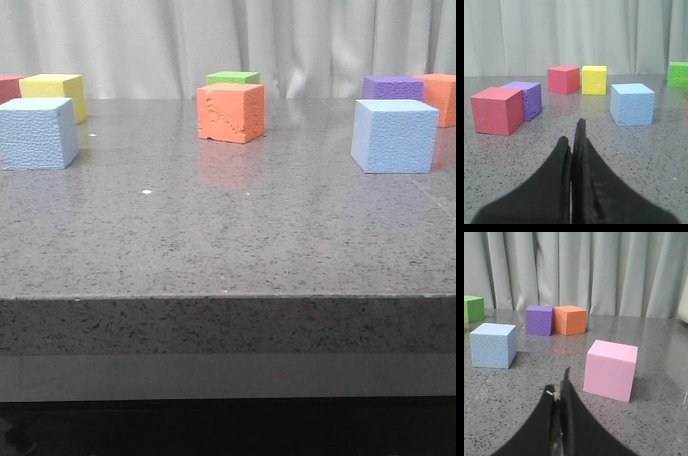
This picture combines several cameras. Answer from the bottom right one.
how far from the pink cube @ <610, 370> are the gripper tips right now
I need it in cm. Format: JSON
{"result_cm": 20}

